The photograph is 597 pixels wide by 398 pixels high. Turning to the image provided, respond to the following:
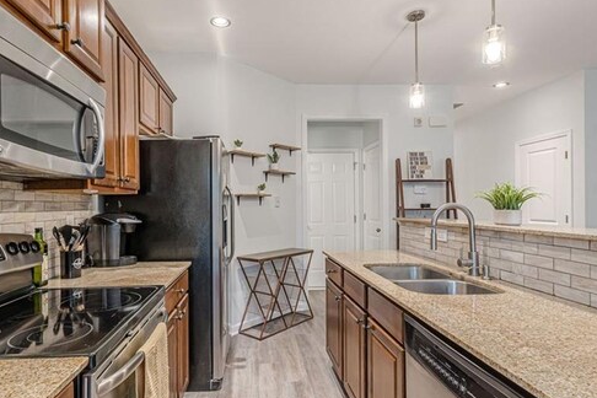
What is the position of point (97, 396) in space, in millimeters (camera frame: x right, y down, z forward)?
(-533, 522, 935)

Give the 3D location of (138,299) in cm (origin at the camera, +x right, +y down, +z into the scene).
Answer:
(-67, 42, 150)

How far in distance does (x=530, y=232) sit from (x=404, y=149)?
318cm

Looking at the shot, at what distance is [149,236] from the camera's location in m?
2.50

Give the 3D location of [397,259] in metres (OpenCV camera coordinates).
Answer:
(0.67, 0.42, 2.65)

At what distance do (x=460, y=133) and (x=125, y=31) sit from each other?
20.7ft

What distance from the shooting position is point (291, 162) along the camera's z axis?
4.51m

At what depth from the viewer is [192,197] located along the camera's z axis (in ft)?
8.29

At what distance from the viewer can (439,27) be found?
10.9 ft

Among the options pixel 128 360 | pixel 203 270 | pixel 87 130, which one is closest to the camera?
pixel 128 360

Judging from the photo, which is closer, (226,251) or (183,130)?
(226,251)

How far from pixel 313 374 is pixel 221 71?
9.36ft

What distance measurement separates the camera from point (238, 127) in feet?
12.7

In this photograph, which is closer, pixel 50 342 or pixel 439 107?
pixel 50 342

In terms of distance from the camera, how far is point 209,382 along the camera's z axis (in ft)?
8.20

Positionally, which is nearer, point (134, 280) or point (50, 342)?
point (50, 342)

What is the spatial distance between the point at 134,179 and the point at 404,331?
5.83 ft

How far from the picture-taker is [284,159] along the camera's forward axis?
4.43 metres

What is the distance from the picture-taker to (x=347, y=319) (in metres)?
2.29

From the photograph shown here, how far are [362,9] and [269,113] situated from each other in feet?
5.35

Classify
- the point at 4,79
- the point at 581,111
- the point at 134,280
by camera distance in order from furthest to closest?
the point at 581,111
the point at 134,280
the point at 4,79

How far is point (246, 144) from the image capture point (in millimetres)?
3945

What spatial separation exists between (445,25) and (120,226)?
2.98 m
